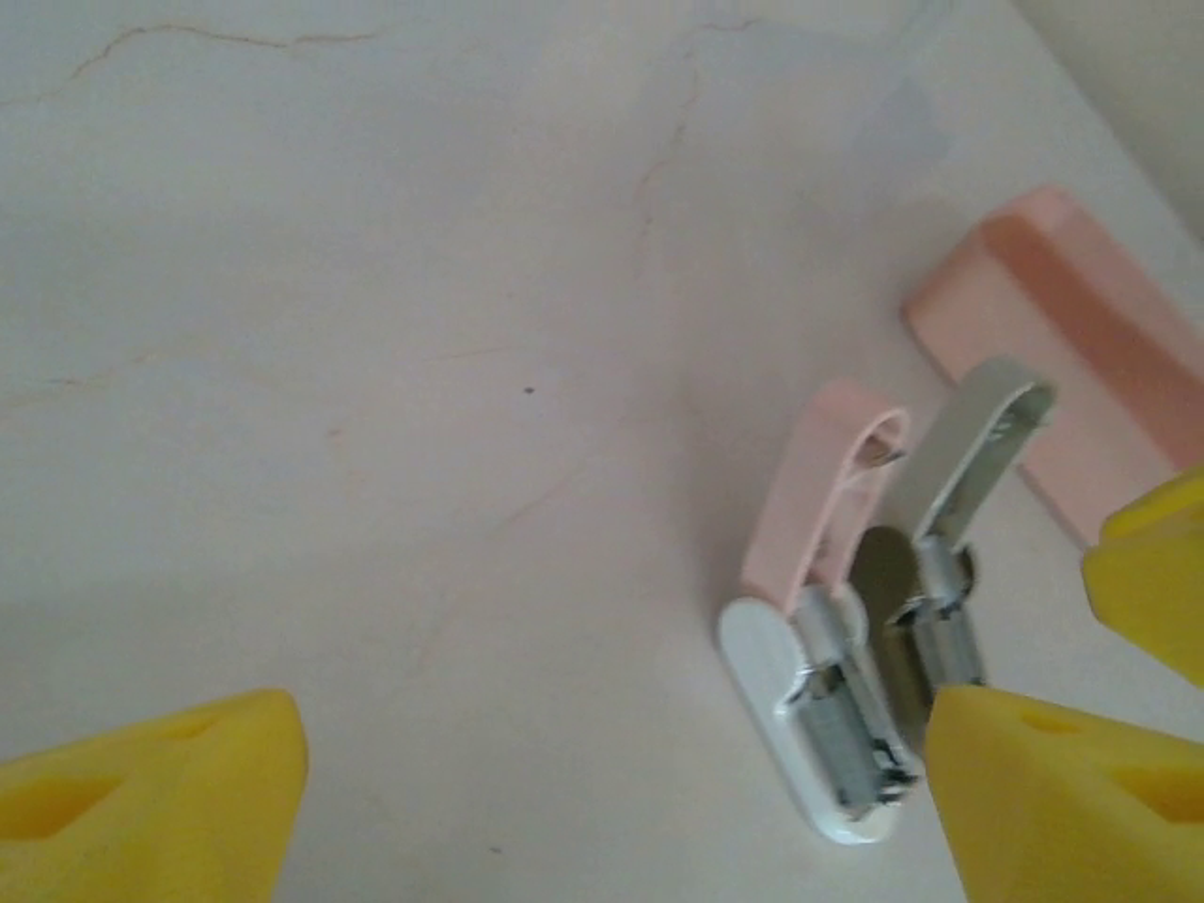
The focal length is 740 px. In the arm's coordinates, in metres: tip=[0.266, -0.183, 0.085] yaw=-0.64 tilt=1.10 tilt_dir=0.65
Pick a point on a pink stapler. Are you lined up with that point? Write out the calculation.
Pink stapler: pixel (841, 640)
Going straight down, the gripper lands at: (446, 798)
Gap right in the picture ≈ 0.091 m
Gap up in the picture ≈ 0.039 m
Picture right, in the arm's axes = (cos(yaw), sin(yaw)) = (cos(-0.64), sin(-0.64)) = (0.802, -0.597)
Picture up, in the arm's axes = (-sin(yaw), cos(yaw)) = (0.597, 0.802)
Move = gap right · picture right + gap up · picture up = 0.091 · (0.802, -0.597) + 0.039 · (0.597, 0.802) = (0.096, -0.023) m
Target = tip + move = (0.266, -0.183) + (0.096, -0.023) = (0.362, -0.206) m
Distance to move = √(0.096² + (-0.023)²) = 0.099 m
Lined up (within 0.02 m)? 0.099 ≥ 0.02, so no
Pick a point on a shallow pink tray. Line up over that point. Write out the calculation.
Shallow pink tray: pixel (1142, 377)
Going straight down, the gripper lands at: (446, 798)
Gap right in the picture ≈ 0.317 m
Gap up in the picture ≈ 0.202 m
Picture right, in the arm's axes = (cos(yaw), sin(yaw)) = (cos(-0.64), sin(-0.64)) = (0.802, -0.597)
Picture up, in the arm's axes = (-sin(yaw), cos(yaw)) = (0.597, 0.802)
Move = gap right · picture right + gap up · picture up = 0.317 · (0.802, -0.597) + 0.202 · (0.597, 0.802) = (0.375, -0.027) m
Target = tip + move = (0.266, -0.183) + (0.375, -0.027) = (0.641, -0.210) m
Distance to move = √(0.375² + (-0.027)²) = 0.376 m
Lined up before the move (within 0.02 m)? 0.376 ≥ 0.02, so no
